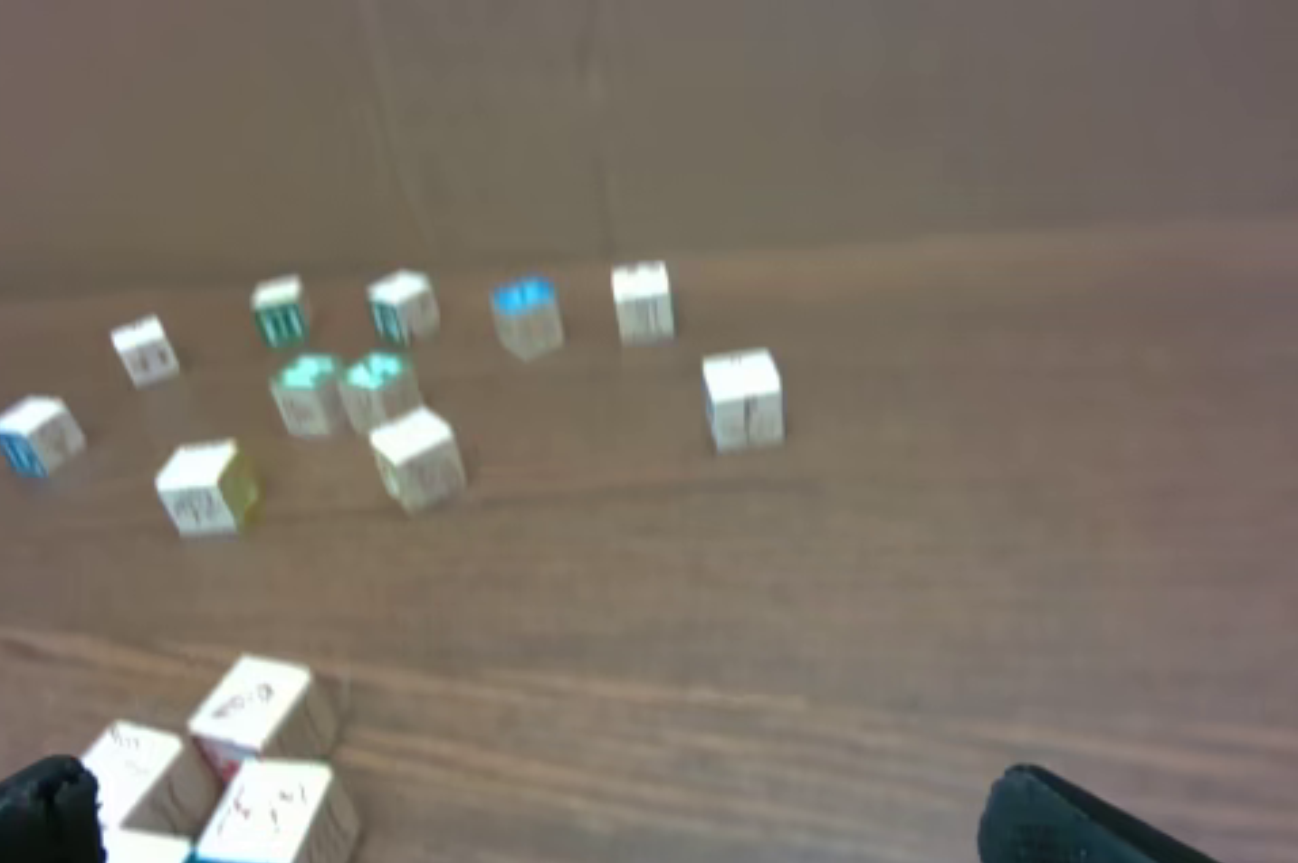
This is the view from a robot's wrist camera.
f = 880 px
* **the white cube @ (742, 381) or the block @ (36, 432) in front:** the white cube
* **grip width for the white cube @ (742, 381):** 3.2 cm
* **the block @ (36, 432) width estimate:** 4.0 cm
